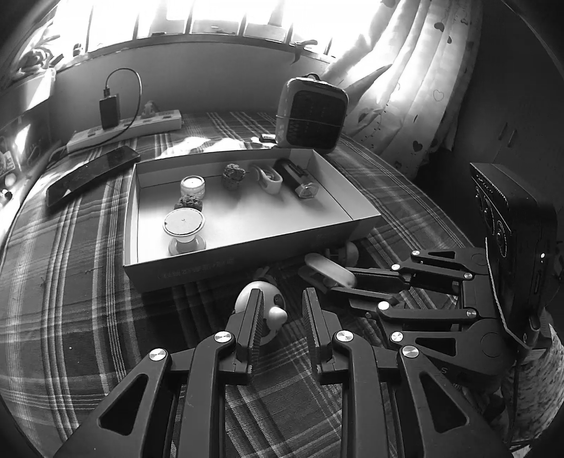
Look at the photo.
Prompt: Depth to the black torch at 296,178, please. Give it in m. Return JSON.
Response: {"value_m": 0.258}

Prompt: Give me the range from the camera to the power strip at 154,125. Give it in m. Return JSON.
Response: {"value_m": 0.322}

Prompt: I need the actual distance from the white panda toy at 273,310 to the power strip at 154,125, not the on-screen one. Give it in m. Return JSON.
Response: {"value_m": 0.404}

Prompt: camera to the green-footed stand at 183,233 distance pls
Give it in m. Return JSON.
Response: {"value_m": 0.146}

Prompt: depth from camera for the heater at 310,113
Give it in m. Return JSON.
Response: {"value_m": 0.306}

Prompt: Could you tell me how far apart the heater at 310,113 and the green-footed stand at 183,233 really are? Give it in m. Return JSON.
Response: {"value_m": 0.281}

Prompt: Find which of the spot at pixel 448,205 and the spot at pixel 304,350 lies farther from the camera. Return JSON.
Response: {"value": "spot at pixel 448,205"}

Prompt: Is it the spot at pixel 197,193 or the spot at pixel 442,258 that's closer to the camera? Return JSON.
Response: {"value": "spot at pixel 442,258"}

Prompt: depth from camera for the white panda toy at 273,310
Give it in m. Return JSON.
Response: {"value_m": 0.131}

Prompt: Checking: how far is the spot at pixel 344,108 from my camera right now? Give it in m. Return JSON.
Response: {"value_m": 0.310}

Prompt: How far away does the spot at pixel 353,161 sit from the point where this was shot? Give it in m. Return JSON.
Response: {"value_m": 0.405}

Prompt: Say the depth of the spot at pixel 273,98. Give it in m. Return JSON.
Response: {"value_m": 0.534}

